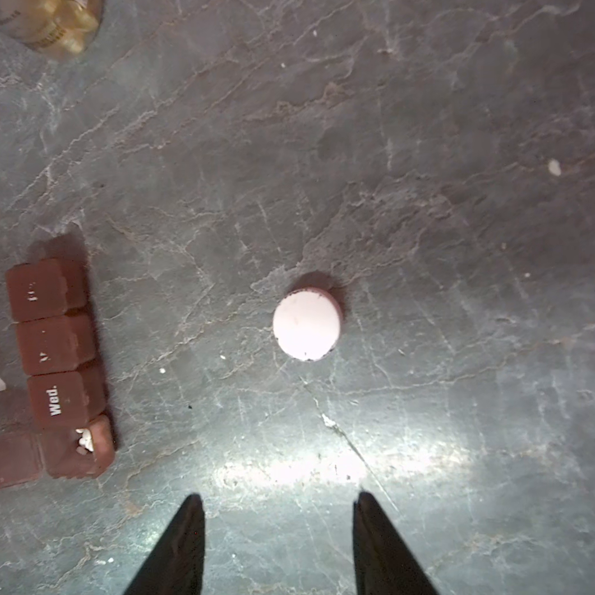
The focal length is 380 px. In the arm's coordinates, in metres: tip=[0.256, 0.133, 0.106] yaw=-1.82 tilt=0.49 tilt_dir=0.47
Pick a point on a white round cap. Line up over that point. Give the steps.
White round cap: at (308, 310)
Where the gripper would land: (336, 392)
Offset right in the image: about -0.012 m
Offset up in the image: about 0.038 m
Image right, in the arm's axes = (cos(yaw), sin(yaw)) = (cos(-1.82), sin(-1.82)) = (-0.247, -0.969)
Image up, in the arm's axes = (-sin(yaw), cos(yaw)) = (0.969, -0.247)
Move = offset right * image right + offset up * image up = -0.012 * (-0.247, -0.969) + 0.038 * (0.969, -0.247) = (0.040, 0.002) m
Goal = tip + move = (0.256, 0.133) + (0.040, 0.002) = (0.296, 0.135) m
Distance to move = sqrt(0.040^2 + 0.002^2) = 0.040 m
Already lined up (within 0.02 m)? 0.040 >= 0.02, so no
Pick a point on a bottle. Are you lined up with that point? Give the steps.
Bottle: at (42, 9)
Where the gripper would land: (336, 392)
Offset right in the image: about -0.132 m
Offset up in the image: about 0.169 m
Image right, in the arm's axes = (cos(yaw), sin(yaw)) = (cos(-1.82), sin(-1.82)) = (-0.247, -0.969)
Image up, in the arm's axes = (-sin(yaw), cos(yaw)) = (0.969, -0.247)
Move = offset right * image right + offset up * image up = -0.132 * (-0.247, -0.969) + 0.169 * (0.969, -0.247) = (0.196, 0.086) m
Goal = tip + move = (0.256, 0.133) + (0.196, 0.086) = (0.452, 0.219) m
Distance to move = sqrt(0.196^2 + 0.086^2) = 0.214 m
Lined up (within 0.02 m)? 0.214 >= 0.02, so no
